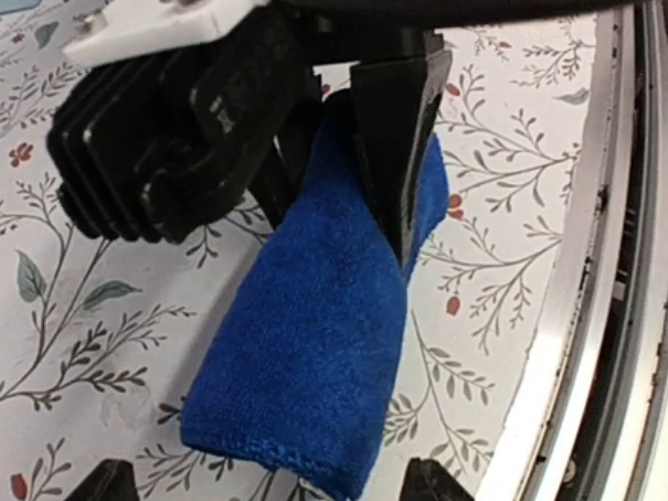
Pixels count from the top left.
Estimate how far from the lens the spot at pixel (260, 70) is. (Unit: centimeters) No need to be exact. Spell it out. Eight centimetres.
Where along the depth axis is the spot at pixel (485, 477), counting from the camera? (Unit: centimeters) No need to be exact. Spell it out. Seventeen centimetres.
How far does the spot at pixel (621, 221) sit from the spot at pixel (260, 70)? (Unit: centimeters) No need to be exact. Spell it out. Twenty-four centimetres.
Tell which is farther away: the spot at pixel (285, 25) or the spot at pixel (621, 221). The spot at pixel (621, 221).
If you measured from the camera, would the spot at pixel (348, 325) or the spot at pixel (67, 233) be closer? The spot at pixel (348, 325).
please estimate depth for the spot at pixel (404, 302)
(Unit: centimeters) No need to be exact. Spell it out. Sixteen centimetres.
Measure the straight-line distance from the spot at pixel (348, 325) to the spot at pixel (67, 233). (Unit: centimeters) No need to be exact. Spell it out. Sixteen centimetres.
